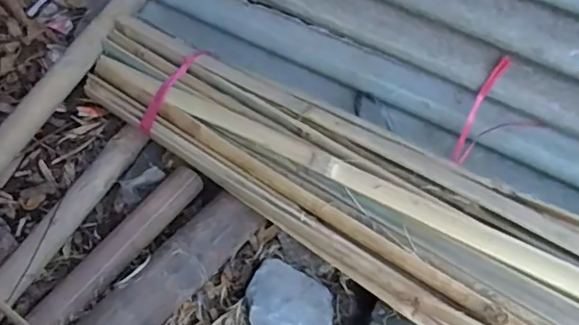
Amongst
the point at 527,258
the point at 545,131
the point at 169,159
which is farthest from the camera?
the point at 169,159

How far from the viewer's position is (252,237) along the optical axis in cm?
86.3

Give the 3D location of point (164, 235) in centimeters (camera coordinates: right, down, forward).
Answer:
(-18.8, 10.9, 82.7)

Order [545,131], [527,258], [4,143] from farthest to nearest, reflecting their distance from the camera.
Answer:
[545,131] → [4,143] → [527,258]

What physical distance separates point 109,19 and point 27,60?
22.2 centimetres

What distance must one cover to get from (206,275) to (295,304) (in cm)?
13.0

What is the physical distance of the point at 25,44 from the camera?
0.995 m

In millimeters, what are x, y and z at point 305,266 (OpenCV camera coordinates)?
(20, 155, 847)

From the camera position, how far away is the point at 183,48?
837 millimetres

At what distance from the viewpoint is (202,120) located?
784 mm

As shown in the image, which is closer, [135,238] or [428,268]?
[428,268]

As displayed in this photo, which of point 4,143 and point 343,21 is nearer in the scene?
point 4,143

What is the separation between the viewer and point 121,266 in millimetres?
772

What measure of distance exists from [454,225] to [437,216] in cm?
2.0

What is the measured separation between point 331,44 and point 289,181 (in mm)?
246

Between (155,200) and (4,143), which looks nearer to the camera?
(4,143)

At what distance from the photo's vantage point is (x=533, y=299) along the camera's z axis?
0.642 meters

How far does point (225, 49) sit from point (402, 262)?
0.469 m

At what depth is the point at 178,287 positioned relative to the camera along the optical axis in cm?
74.9

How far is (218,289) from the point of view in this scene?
82.6 cm

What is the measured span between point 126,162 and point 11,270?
23.8cm

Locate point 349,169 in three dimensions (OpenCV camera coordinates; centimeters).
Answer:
(6.8, 0.9, 69.2)

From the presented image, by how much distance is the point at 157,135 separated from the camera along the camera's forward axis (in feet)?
2.702
